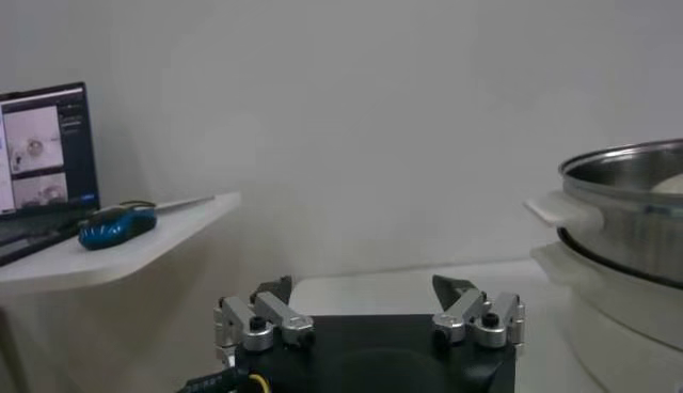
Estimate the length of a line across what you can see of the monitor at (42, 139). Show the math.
True size ≈ 22.8 cm
Edge pixels: (37, 90), (50, 211)
Apparent size = sqrt((50 - 37)^2 + (211 - 90)^2) = 122 px
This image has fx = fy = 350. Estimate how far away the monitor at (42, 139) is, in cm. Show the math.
Depth = focal length * true size / apparent size = 350 * 22.8 / 122 = 65.4 cm
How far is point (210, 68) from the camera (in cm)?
68.3
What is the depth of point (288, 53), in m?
0.66
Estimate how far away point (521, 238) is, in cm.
66.8
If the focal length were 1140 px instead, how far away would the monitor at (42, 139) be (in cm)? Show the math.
Depth = focal length * true size / apparent size = 1140 * 22.8 / 122 = 213.0 cm
